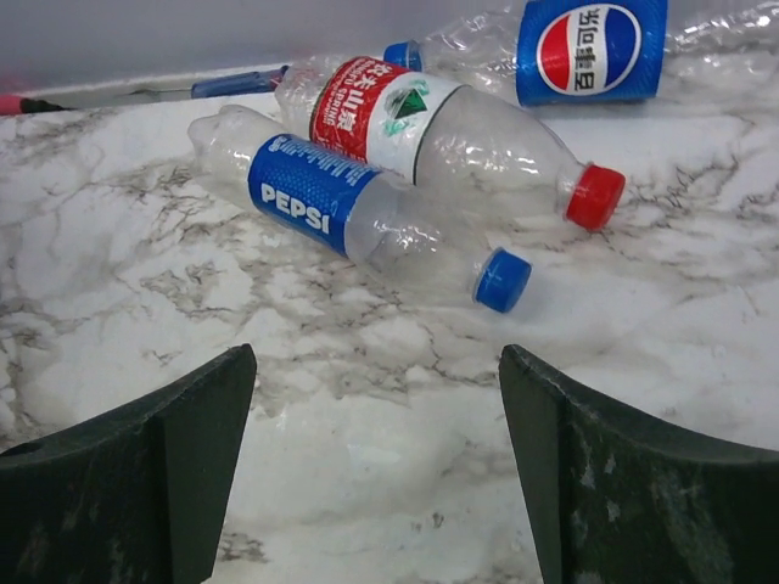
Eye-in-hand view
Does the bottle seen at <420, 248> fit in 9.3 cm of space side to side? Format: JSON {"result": true}
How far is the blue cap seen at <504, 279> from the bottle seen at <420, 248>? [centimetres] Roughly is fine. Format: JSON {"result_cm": 5}
